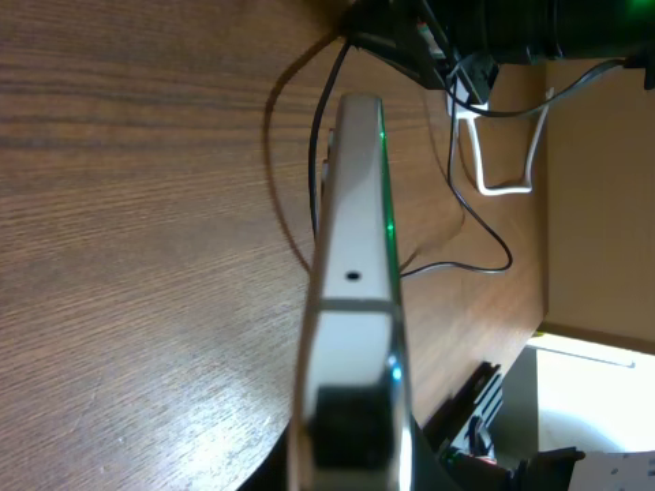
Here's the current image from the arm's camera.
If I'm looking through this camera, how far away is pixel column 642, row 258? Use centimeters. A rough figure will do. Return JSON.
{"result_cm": 71}
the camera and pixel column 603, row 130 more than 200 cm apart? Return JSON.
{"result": false}
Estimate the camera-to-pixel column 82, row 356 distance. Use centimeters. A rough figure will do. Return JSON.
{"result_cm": 21}
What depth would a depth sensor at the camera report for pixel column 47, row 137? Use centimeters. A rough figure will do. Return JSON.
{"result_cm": 19}
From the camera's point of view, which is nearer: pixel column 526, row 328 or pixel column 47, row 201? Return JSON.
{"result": "pixel column 47, row 201"}
